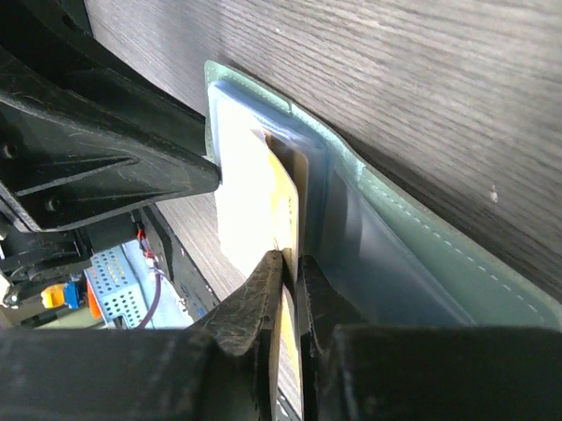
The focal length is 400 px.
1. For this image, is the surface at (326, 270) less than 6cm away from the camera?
no
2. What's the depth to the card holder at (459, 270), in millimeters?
approximately 97mm
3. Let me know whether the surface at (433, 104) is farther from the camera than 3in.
yes
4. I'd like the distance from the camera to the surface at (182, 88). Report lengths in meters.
approximately 0.23m
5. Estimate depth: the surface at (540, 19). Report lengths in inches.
approximately 3in
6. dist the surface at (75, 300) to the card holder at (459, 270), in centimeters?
approximately 94cm
